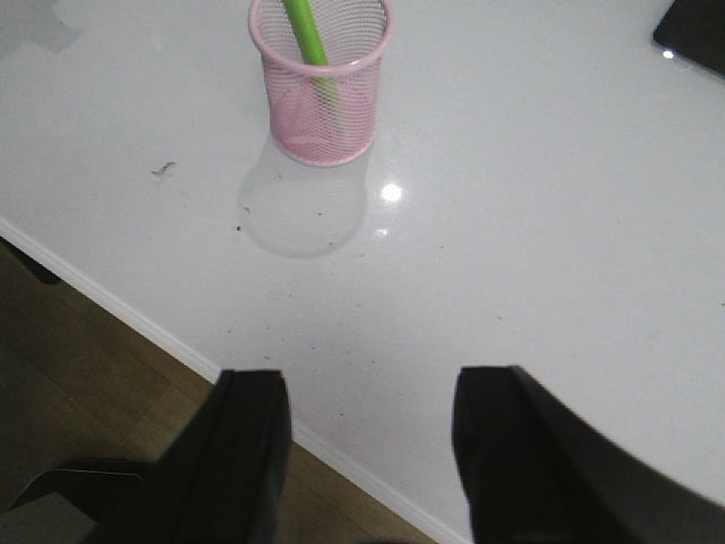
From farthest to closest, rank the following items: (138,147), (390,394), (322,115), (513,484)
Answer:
(138,147)
(322,115)
(390,394)
(513,484)

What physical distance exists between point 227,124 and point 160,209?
8.5 cm

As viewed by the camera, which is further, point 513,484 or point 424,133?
point 424,133

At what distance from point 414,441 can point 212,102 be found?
0.953ft

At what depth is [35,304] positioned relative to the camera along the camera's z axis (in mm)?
1114

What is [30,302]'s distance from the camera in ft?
3.656

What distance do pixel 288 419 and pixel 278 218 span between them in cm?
29.2

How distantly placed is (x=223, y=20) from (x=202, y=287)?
0.796 feet

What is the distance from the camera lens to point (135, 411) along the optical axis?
1.034 metres

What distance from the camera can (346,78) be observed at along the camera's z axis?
342 millimetres

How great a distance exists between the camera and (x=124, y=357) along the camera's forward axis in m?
1.075

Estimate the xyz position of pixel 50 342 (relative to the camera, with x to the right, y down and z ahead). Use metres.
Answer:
(-0.593, 0.161, 1.081)

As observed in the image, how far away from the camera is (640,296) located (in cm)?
38.1

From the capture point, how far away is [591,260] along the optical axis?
1.284 feet

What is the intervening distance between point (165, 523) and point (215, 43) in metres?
0.451

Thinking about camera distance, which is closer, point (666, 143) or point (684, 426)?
point (684, 426)

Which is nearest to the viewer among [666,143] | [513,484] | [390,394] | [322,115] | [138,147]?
[513,484]

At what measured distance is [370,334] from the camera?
1.180 ft

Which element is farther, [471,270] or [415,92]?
[415,92]

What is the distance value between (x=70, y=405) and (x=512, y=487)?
3.697 ft

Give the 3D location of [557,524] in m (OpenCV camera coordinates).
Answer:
(0.027, 0.036, 0.076)

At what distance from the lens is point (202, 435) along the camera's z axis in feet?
0.298

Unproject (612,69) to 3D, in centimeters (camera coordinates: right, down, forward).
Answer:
(21.2, -15.8, 47.0)
